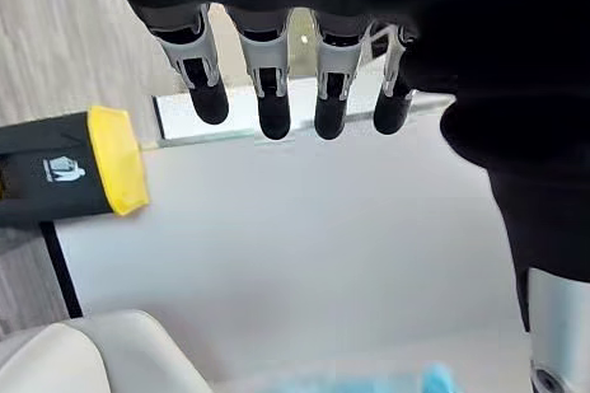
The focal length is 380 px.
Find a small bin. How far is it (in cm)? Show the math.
Position in the image: (74, 164)
Opposite edges: (44, 120), (64, 217)
Span in the image = sqrt((64 - 44)^2 + (217 - 120)^2) = 99 px
True span ≈ 28.9 cm
Distance from the camera = focal length * true span / span in the image = 380 * 28.9 / 99 = 110.9 cm
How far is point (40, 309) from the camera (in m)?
1.300
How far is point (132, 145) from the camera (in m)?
1.243
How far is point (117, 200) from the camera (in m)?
1.137
